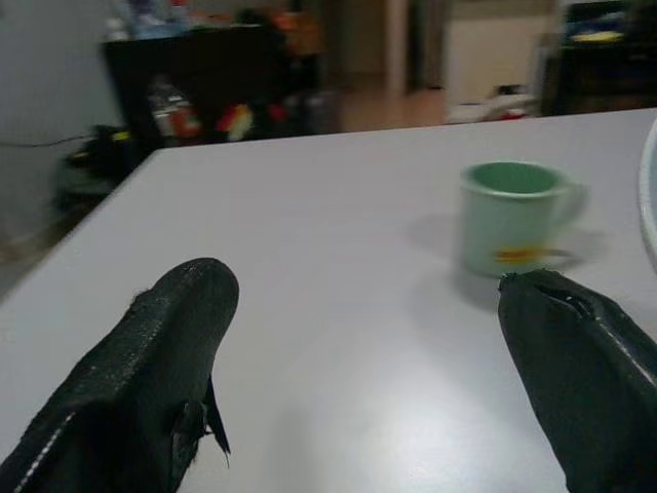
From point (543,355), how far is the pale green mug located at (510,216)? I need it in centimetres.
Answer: 25.6 centimetres
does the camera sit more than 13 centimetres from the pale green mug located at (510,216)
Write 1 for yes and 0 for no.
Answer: 1
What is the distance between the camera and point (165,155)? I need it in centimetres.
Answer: 72.3 centimetres
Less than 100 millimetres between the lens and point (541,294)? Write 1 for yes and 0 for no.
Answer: 1
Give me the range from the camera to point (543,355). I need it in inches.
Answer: 3.2 inches
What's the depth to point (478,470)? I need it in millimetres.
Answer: 213 millimetres
